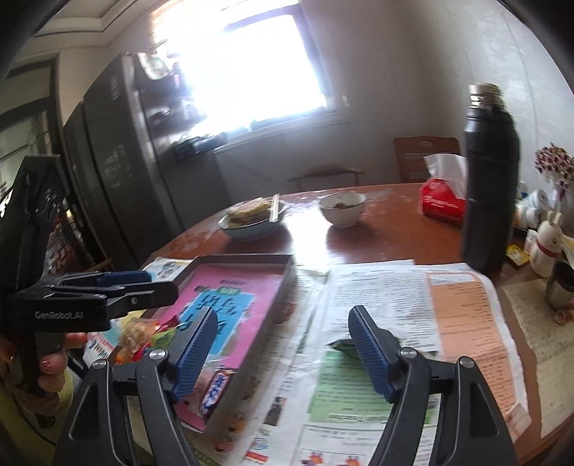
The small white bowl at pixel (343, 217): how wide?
approximately 4 inches
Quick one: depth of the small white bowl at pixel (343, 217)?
approximately 19 inches
